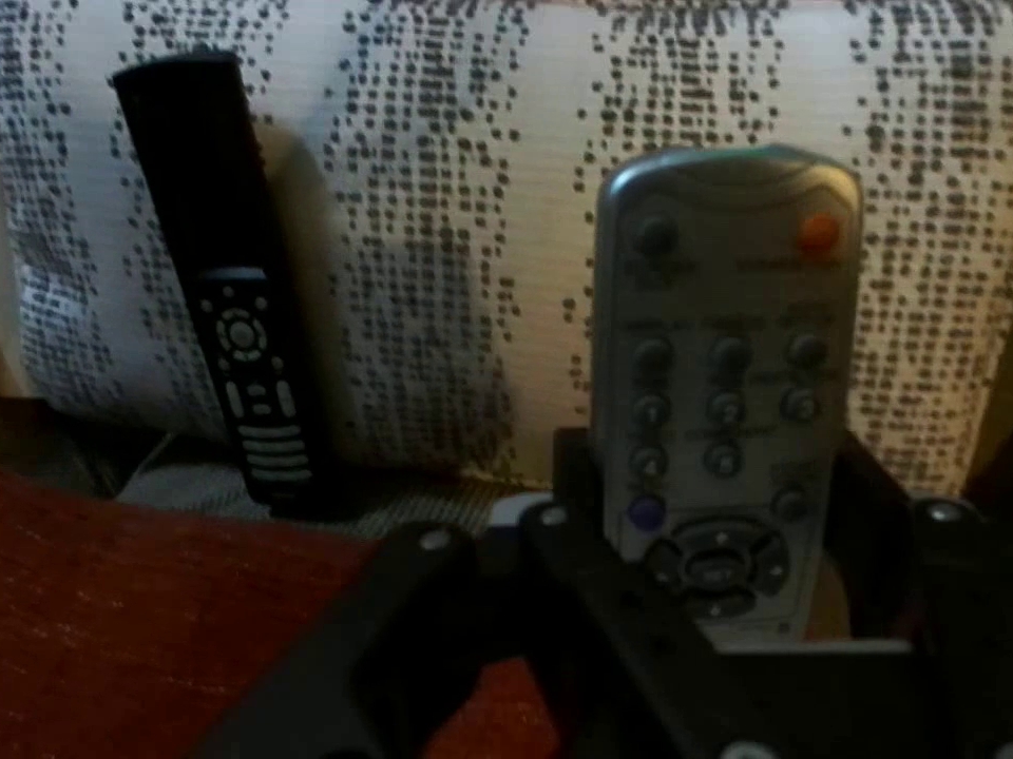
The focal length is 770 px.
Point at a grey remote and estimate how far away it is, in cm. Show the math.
Position in the image: (726, 265)
Endpoints: (593, 392), (844, 401)
Size in the image = sqrt((844 - 593)^2 + (401 - 392)^2) = 251 px
Physical size: about 4.8 cm
Distance = focal length * physical size / size in the image = 770 * 4.8 / 251 = 14.7 cm
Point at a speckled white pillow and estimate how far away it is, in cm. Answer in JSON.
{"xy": [459, 109], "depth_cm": 35.8}
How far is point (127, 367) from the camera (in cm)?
44.1
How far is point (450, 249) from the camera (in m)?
0.369
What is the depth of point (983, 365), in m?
0.378
